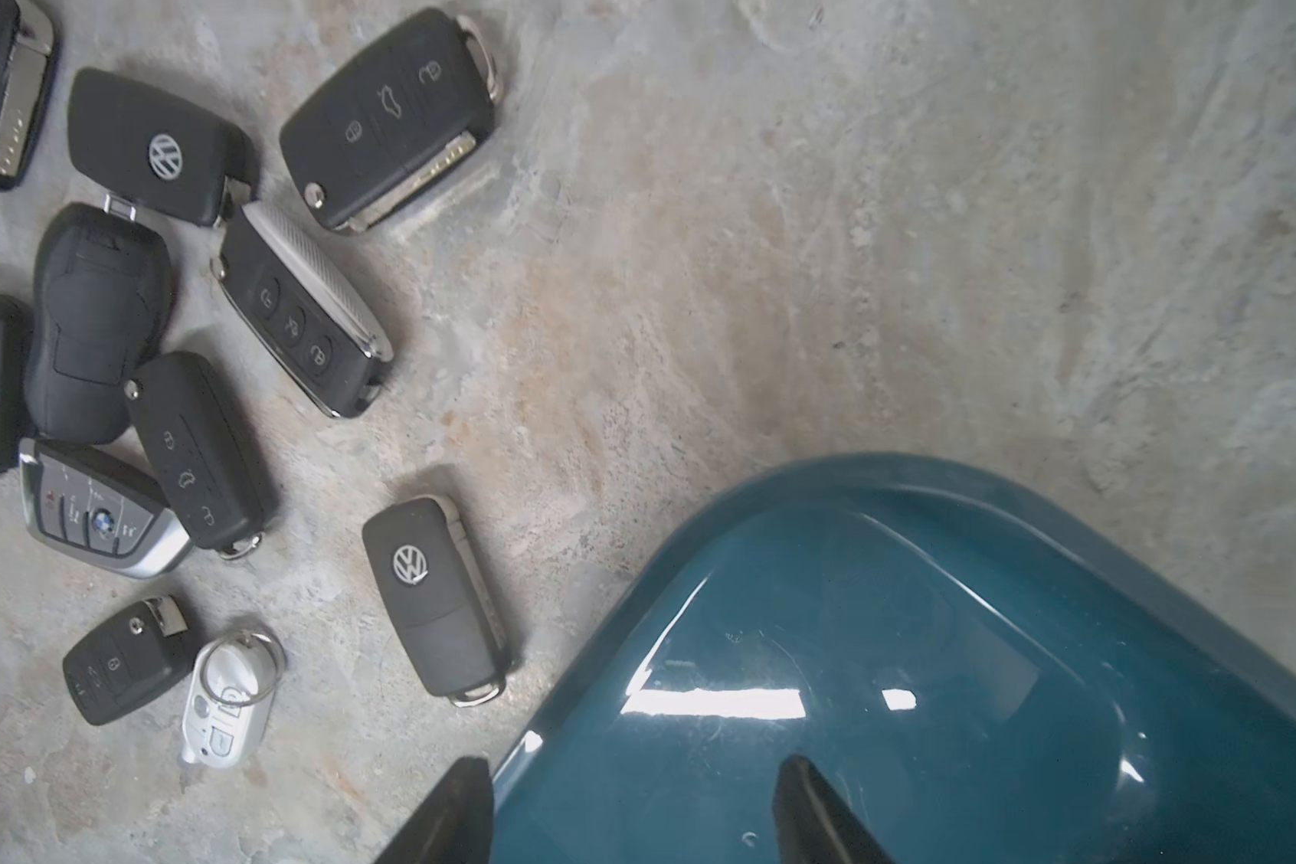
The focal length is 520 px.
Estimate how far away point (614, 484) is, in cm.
16.6
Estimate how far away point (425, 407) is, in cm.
17.9
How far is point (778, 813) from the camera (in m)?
0.093
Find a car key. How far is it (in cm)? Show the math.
Pixel: (99, 322)
Edges: (88, 442), (111, 214)
Span in the image = √((111 - 88)² + (442 - 214)²) = 229 px
True span ≈ 7.9 cm
Distance = focal length × true span / span in the image = 520 × 7.9 / 229 = 17.9 cm
